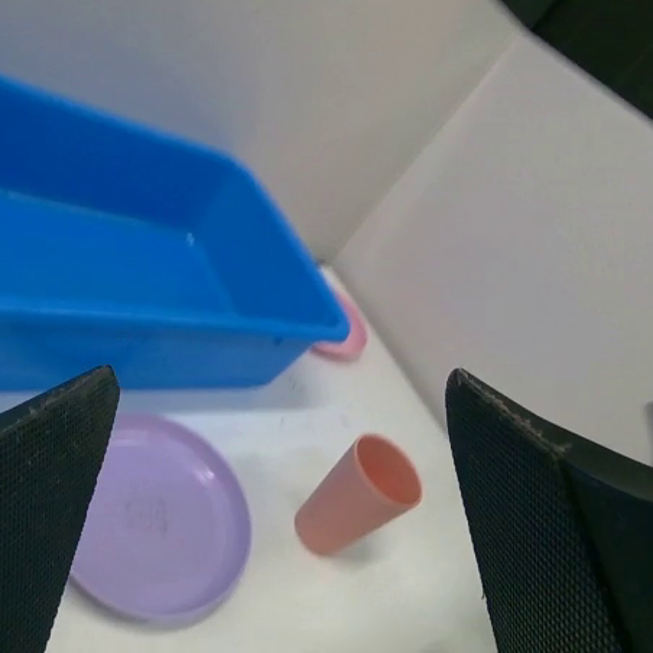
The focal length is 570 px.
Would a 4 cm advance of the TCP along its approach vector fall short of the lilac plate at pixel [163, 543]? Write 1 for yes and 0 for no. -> 1
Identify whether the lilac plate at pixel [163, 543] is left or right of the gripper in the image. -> left
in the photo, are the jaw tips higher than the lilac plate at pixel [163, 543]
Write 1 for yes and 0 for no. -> 1
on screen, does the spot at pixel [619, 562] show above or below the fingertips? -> below
